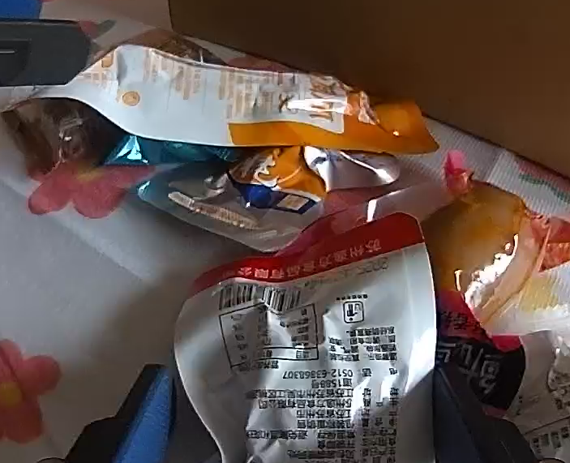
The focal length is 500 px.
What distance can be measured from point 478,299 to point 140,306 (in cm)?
9.8

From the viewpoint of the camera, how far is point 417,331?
10.7 centimetres

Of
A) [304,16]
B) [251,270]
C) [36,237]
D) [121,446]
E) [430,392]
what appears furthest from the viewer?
[304,16]

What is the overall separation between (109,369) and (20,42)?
9.3 cm

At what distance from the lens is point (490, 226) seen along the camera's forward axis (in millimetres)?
127

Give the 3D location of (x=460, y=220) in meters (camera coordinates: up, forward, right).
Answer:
(0.003, 0.129, 0.047)

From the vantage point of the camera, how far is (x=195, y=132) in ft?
0.556

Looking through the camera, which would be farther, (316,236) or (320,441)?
(316,236)

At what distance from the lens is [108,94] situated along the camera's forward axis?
16.4 centimetres

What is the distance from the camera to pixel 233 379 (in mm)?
112

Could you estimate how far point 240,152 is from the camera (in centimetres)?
17.4

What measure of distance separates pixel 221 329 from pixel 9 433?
0.231ft

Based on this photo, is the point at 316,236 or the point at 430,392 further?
the point at 316,236

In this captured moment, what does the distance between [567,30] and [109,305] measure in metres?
0.183

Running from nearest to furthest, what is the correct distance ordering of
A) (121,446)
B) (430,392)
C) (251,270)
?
(121,446), (430,392), (251,270)

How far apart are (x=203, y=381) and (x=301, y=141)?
0.091 metres

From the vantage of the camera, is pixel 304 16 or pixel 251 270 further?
pixel 304 16

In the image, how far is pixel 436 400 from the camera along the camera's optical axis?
0.334ft

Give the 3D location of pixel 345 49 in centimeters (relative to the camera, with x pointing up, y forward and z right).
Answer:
(8.4, 21.8, 2.7)

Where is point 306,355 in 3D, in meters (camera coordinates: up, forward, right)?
(-0.027, 0.108, 0.005)

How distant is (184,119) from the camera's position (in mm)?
170

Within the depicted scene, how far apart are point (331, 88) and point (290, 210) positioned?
2.30 inches

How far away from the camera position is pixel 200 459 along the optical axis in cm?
11.6
